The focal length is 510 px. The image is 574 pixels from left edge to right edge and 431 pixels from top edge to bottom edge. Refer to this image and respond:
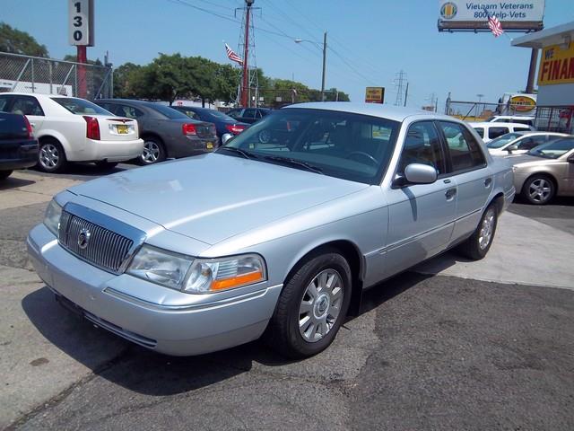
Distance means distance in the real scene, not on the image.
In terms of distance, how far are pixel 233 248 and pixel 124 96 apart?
76.8 m

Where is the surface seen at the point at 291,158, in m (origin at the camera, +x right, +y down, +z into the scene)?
(0.04, -0.47, 4.21)

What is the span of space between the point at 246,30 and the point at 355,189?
1553 inches

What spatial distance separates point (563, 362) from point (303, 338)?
1.88 metres

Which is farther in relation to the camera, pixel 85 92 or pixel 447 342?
pixel 85 92

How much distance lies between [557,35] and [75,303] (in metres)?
22.8

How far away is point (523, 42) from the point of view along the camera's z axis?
24312 millimetres

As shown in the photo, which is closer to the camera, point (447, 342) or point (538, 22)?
point (447, 342)

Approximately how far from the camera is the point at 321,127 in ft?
14.4

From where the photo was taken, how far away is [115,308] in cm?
271

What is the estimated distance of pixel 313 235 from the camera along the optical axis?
3090mm

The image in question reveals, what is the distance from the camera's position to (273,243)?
2.87 metres

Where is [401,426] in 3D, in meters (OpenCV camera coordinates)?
(0.61, 1.12, 2.70)

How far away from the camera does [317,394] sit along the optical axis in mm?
2934

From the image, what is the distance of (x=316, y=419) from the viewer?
106 inches

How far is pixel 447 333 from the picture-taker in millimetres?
3883

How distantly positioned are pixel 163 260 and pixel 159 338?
407mm

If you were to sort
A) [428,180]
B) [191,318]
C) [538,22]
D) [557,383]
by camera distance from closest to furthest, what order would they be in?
1. [191,318]
2. [557,383]
3. [428,180]
4. [538,22]

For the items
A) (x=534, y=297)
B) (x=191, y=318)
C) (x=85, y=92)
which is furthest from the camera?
(x=85, y=92)

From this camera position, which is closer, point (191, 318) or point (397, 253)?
point (191, 318)

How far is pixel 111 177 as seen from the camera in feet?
12.4

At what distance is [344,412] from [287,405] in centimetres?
32

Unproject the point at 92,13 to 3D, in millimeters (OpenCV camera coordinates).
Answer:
(-6788, -7039, 17734)
